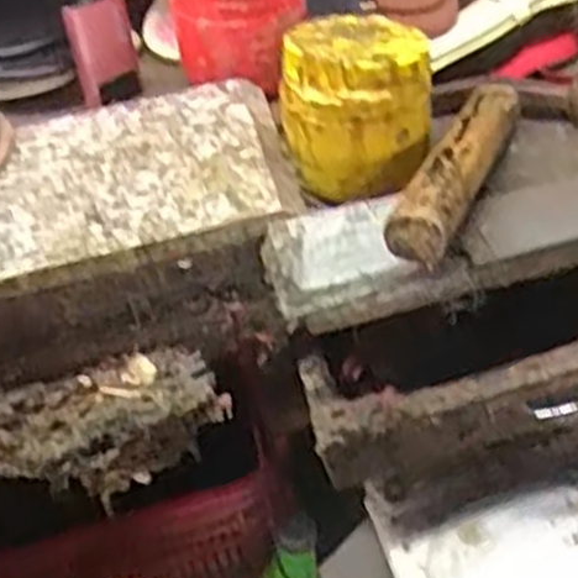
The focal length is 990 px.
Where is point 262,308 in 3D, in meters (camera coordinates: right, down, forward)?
(-0.017, 0.012, 0.645)

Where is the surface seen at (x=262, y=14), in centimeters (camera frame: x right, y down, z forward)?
(-1.9, -19.7, 70.5)

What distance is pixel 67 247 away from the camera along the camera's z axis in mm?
609

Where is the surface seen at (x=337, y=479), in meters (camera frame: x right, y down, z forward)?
(0.030, 0.117, 0.619)

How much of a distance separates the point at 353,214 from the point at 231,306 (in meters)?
0.100

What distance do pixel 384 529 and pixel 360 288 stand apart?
0.169 m

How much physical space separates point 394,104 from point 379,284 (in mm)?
111

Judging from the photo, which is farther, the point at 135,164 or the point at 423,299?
the point at 135,164

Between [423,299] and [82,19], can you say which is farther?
[82,19]

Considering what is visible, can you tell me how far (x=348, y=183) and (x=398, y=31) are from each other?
10.7 cm

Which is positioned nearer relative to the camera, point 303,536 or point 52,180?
point 52,180

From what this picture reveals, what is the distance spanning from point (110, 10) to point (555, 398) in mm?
412

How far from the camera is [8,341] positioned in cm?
63.2

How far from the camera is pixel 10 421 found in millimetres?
639

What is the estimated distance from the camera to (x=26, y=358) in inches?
25.22

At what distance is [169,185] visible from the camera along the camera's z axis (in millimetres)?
637

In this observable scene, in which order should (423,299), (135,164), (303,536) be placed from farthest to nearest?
(303,536) > (135,164) > (423,299)

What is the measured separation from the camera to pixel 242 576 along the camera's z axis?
38.59 inches

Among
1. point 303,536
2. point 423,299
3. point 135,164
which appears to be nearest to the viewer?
point 423,299

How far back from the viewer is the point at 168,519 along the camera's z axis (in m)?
0.887

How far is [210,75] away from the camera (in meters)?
0.731

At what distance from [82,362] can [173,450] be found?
0.264 feet

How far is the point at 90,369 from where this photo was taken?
0.640 metres
